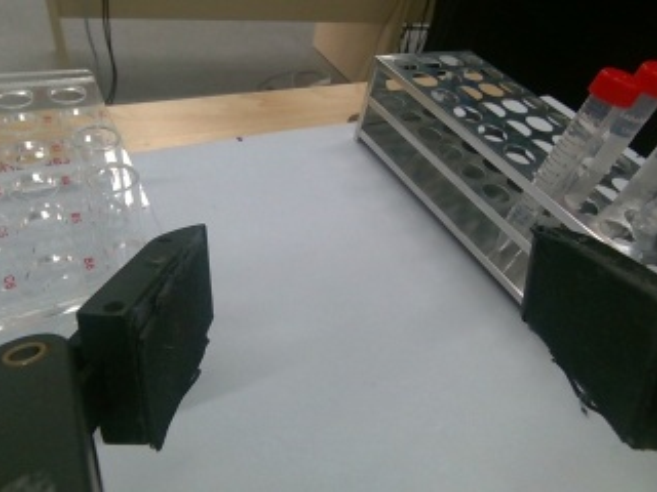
Give an estimate of the distance between pixel (x=46, y=35) and pixel (x=512, y=255). (Unit: mm)

2183 mm.

Give an estimate of the distance between pixel (x=173, y=349) and pixel (x=497, y=304). (Unit: mm)

243 mm.

Give an estimate of the distance between pixel (x=598, y=439) and pixel (x=506, y=408). (Unit: mm)

48 mm.

Next: pixel (x=512, y=255) or pixel (x=46, y=35), which is closer to the camera?

Pixel (x=512, y=255).

So is pixel (x=506, y=408) further from the camera than 400 mm, would you say? (yes/no)

No.

Is the gap between the camera and pixel (x=497, y=304) smaller than 120 mm? (yes/no)

No.

